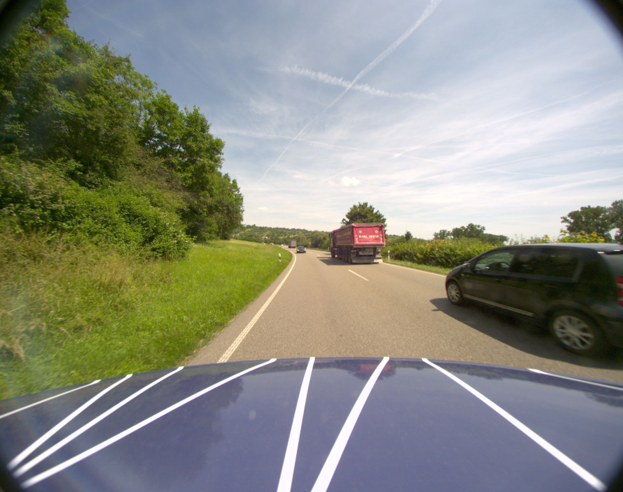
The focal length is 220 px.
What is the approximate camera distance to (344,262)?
801 inches

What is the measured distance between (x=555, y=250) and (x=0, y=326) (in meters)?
14.2

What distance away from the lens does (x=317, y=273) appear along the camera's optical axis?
526 inches

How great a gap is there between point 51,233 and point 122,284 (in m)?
2.54

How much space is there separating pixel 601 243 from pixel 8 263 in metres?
16.1

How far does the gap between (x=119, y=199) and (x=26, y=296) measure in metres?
7.89

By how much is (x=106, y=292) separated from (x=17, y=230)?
232cm

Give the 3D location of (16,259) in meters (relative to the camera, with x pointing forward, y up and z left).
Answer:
(4.69, -0.23, 6.35)

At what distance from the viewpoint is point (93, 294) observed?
15.1 feet

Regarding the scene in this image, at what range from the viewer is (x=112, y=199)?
9579 millimetres

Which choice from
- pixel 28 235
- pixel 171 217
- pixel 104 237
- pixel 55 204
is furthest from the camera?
pixel 171 217

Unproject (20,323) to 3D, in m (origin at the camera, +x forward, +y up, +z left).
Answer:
(3.23, -1.10, 4.32)

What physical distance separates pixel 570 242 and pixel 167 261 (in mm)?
15833

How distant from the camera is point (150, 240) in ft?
31.0

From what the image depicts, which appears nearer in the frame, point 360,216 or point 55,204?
point 55,204

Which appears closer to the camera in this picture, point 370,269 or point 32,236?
point 32,236

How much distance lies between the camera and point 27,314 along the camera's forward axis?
341 cm

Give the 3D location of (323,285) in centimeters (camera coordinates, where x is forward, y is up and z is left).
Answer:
(917, -154, -46)

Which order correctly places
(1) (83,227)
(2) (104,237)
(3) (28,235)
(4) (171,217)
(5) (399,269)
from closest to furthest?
(3) (28,235) → (1) (83,227) → (2) (104,237) → (4) (171,217) → (5) (399,269)

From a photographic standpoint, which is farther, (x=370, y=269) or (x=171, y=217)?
(x=370, y=269)

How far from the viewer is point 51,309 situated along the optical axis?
148 inches

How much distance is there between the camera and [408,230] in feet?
202

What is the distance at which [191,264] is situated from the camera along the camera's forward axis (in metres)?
11.3
